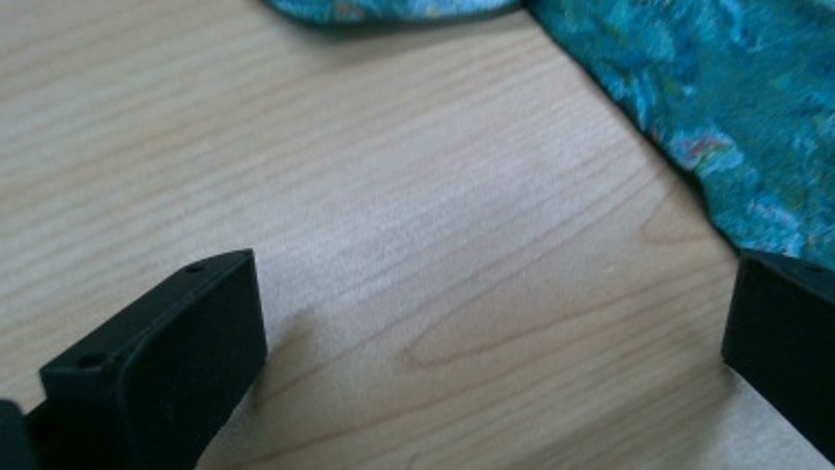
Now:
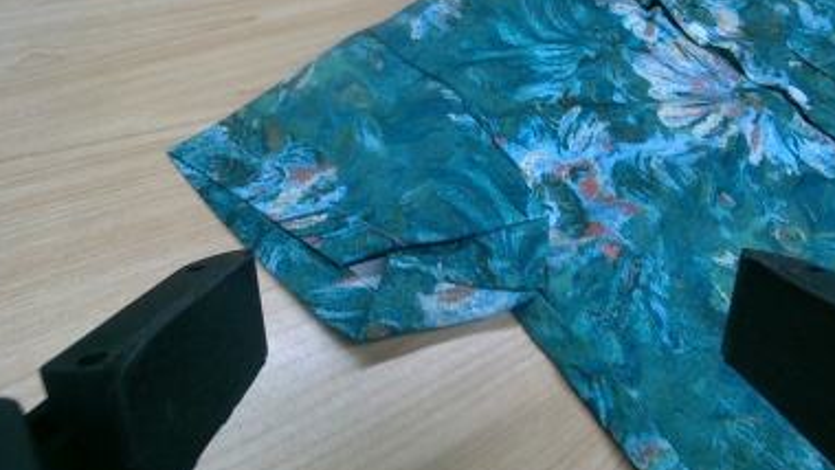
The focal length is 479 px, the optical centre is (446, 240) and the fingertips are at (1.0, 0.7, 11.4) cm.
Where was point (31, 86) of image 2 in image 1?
out of view
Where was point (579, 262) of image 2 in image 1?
out of view
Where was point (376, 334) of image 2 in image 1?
[346, 16]
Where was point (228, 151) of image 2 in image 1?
out of view
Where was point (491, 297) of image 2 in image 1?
out of view
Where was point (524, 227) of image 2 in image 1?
out of view
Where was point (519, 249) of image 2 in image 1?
out of view
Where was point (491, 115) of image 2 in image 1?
out of view
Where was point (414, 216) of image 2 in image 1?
out of view
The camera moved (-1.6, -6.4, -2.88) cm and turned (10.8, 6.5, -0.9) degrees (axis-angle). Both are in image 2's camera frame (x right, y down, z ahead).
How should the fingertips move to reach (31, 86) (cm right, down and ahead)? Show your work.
In image 1: out of view, so can't triangulate
Depth by eye: about 21.4 cm
Right of the camera: about -18.7 cm
Down from the camera: about -6.9 cm
Offset = (right, down, depth) - fingertips = (-18.7, -6.9, 21.4) - (1.0, 0.7, 11.4) = (-19.7, -7.6, 10.0) cm
Between the fingers? no
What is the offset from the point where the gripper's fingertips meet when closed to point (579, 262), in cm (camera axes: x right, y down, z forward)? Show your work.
In image 1: out of view, so can't triangulate
Depth by eye: about 17.9 cm
Right of the camera = (x - centre x) * depth / focal length = (579 - 446) * 17.9 / 479 = 5.0 cm
Down from the camera = (y - centre y) * depth / focal length = (262 - 240) * 17.9 / 479 = 0.8 cm
Offset = (right, down, depth) - fingertips = (5.0, 0.8, 17.9) - (1.0, 0.7, 11.4) = (4.0, 0.1, 6.5) cm
Between the fingers? no
